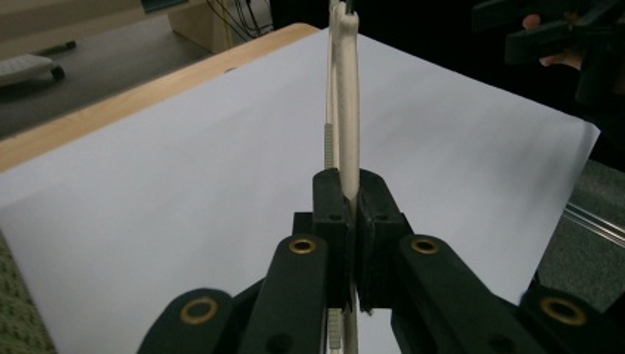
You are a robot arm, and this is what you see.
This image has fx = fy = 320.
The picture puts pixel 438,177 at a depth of 381 mm.
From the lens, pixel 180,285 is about 283 mm away.
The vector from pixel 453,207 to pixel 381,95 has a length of 223 mm.
